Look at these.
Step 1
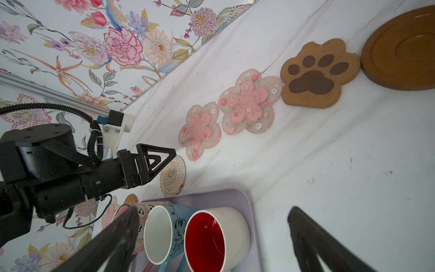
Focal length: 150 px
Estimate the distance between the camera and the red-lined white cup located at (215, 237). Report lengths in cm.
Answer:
29.0 cm
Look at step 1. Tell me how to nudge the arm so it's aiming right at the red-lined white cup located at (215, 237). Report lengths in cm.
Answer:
1.0 cm to the right, 21.8 cm down
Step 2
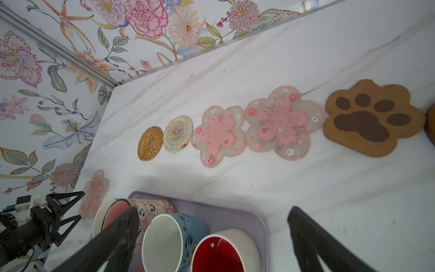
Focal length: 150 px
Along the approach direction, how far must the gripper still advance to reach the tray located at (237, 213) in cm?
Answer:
12.6 cm
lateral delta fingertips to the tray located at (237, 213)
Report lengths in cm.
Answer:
5.1 cm to the right
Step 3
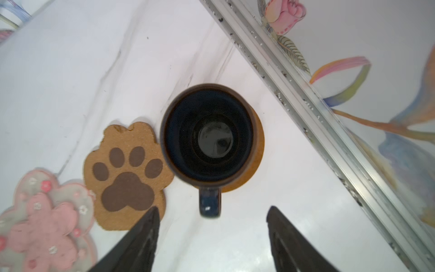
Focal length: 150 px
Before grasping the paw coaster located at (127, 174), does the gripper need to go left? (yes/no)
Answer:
yes
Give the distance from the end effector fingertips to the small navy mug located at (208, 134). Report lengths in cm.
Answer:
9.3 cm
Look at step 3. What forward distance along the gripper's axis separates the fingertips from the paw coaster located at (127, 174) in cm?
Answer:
8.2 cm
